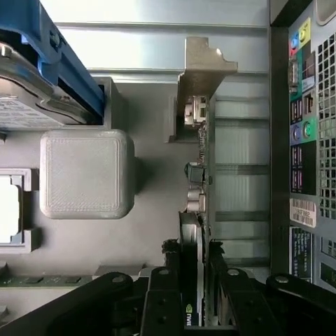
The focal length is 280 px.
- How far is the gpu at pixel (198, 203) located from the spot at (237, 92)? Answer in a sentence.
- The direct distance between the gpu at pixel (198, 203) and the spot at (237, 92) works out to 12.1 centimeters.
- I'm trying to tell which is farther from the camera, the gpu at pixel (198, 203) or the spot at (108, 223). Answer in a sentence.
- Of the pair the gpu at pixel (198, 203) and the spot at (108, 223), the one farther out is the spot at (108, 223).
- Depth estimate for the spot at (237, 92), please. Answer in a sentence.
- From where the picture was taken, the spot at (237, 92) is about 23.0 centimeters away.
- How far does the spot at (331, 109) lie from the point of view of this shot? Answer in a sentence.
- In this image, the depth of the spot at (331, 109) is roughly 16.1 centimeters.
- Length of the straight line joining the spot at (246, 140) and the spot at (331, 109)? Answer in a sentence.
- A string stretched from the spot at (246, 140) to the spot at (331, 109) would measure 7.7 centimeters.
